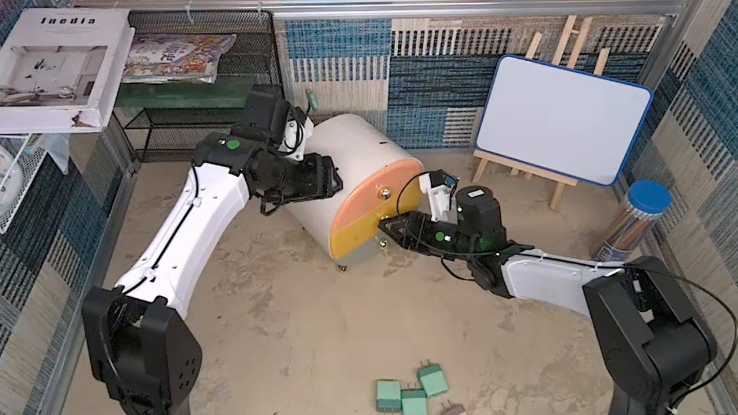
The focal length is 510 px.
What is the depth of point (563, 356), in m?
0.913
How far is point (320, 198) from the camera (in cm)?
76.6
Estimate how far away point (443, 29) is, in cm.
103.0
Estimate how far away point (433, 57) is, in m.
1.079
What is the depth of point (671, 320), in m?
0.533
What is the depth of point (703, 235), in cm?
96.5
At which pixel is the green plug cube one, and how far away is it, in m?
(434, 382), 0.865 m
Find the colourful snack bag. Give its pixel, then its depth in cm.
(153, 56), 86.0 cm
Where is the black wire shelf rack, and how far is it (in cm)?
(156, 121), 117.0 cm
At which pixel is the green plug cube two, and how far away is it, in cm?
(389, 398), 84.3 cm
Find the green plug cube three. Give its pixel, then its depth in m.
(414, 400), 0.846 m
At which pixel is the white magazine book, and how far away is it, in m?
(56, 70), 0.762 m
